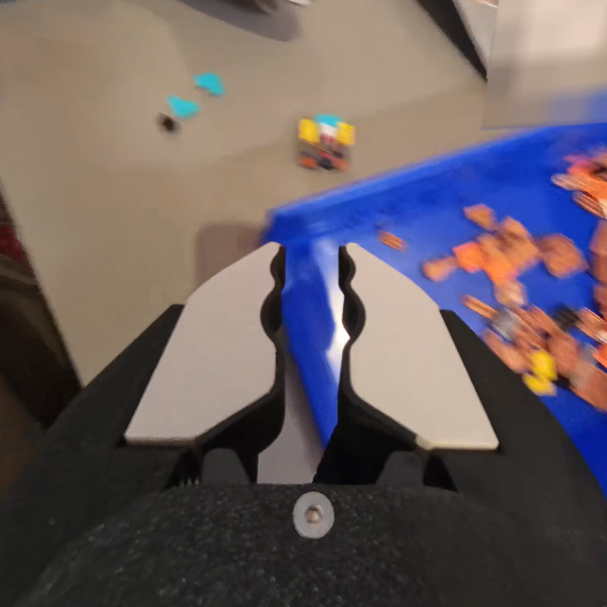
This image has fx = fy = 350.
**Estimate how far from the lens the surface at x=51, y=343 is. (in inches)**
10.5 in

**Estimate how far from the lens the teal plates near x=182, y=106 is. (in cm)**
24.7 cm

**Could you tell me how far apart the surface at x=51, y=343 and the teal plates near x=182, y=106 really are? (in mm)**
198 mm

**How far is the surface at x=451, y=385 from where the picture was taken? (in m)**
0.076 m

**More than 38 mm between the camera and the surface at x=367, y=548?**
yes

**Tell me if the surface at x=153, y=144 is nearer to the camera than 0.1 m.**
no

